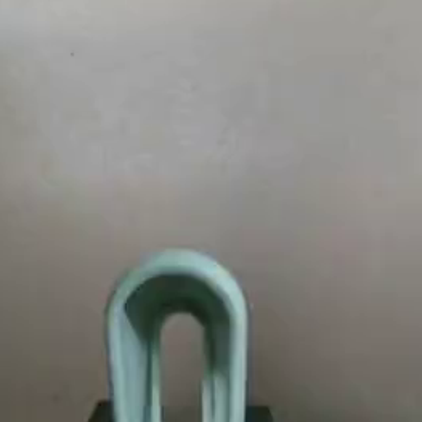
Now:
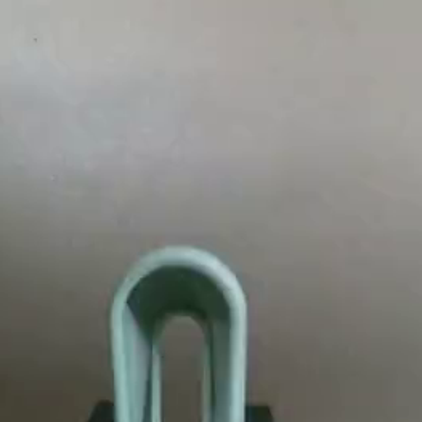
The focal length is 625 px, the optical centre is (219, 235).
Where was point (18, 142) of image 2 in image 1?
[40, 146]
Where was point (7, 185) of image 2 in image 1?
[30, 188]
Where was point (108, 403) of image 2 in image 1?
on the gripper
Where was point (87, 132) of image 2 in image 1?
[106, 137]
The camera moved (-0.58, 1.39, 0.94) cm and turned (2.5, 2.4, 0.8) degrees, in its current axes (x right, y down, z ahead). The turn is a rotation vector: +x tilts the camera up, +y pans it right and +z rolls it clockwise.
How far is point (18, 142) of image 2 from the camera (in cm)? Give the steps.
Same point in image 1: (40, 146)
Lens distortion: small
With the camera's turn undone = (40, 146) rotated by (-2.5, -2.4, -0.8) degrees = (11, 175)
Shift in y = 175 − 142 = 33 px
Pixels from centre = 175 − 235 = -60 px
Depth = (focal length × move down − pixels from centre × move ahead) / shift = (625 × 1.39 − (-60) × 0.94) / 33 = (868.75 − (-56.4)) / 33 = 925.15 / 33 = 28.0 cm
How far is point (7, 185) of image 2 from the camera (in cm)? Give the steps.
Same point in image 1: (30, 188)
Lens distortion: small
With the camera's turn undone = (30, 188) rotated by (-2.5, -2.4, -0.8) degrees = (1, 218)
Shift in y = 218 − 185 = 33 px
Pixels from centre = 218 − 235 = -17 px
Depth = (focal length × move down − pixels from centre × move ahead) / shift = (625 × 1.39 − (-17) × 0.94) / 33 = (868.75 − (-15.98)) / 33 = 884.73 / 33 = 26.8 cm
